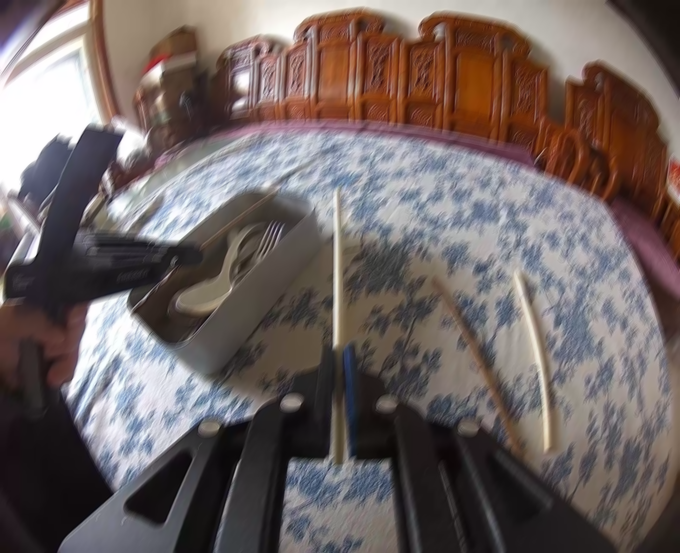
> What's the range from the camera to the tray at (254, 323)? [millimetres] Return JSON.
{"answer_mm": 224}
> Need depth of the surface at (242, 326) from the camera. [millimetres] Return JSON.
{"answer_mm": 210}
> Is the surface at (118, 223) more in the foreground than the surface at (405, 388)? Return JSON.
{"answer": false}
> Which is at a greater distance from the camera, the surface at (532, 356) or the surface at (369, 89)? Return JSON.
{"answer": "surface at (369, 89)"}
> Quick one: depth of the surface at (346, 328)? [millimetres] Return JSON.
{"answer_mm": 224}
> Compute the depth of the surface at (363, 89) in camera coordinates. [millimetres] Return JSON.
{"answer_mm": 1017}
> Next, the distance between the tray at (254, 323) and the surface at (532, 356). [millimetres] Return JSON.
{"answer_mm": 253}
